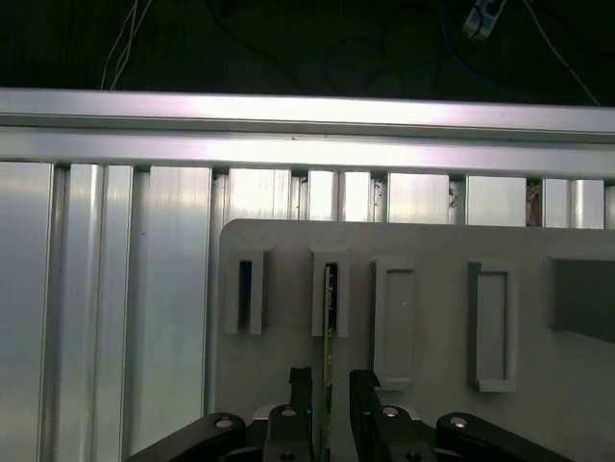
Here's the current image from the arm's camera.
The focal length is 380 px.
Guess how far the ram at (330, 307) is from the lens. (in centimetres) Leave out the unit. 16.9
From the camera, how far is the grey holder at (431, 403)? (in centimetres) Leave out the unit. 18.0
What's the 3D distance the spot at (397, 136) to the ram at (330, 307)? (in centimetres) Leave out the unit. 9.3
